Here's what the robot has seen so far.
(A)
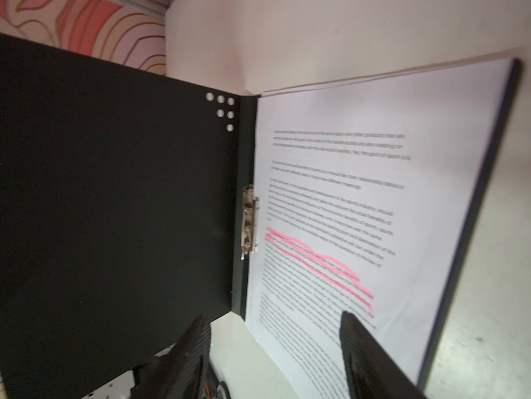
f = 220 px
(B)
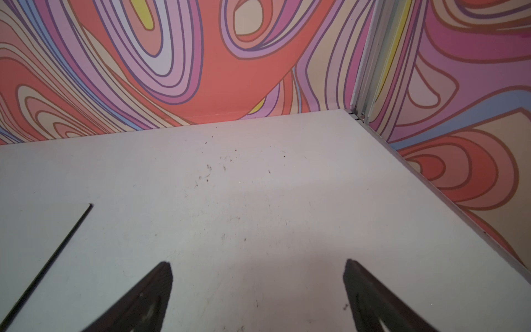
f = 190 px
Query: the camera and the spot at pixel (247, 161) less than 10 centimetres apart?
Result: no
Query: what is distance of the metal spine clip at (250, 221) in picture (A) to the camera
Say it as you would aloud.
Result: thirty-one centimetres
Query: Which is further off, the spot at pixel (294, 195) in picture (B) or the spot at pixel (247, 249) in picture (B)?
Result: the spot at pixel (294, 195) in picture (B)
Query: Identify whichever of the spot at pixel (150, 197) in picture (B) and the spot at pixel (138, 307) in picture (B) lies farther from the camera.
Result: the spot at pixel (150, 197) in picture (B)
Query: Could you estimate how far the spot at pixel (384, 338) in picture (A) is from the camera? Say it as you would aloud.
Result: seventeen centimetres
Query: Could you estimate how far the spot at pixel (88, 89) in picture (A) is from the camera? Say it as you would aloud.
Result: nineteen centimetres
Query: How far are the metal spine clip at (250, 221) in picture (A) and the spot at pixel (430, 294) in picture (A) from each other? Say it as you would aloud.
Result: twenty-one centimetres
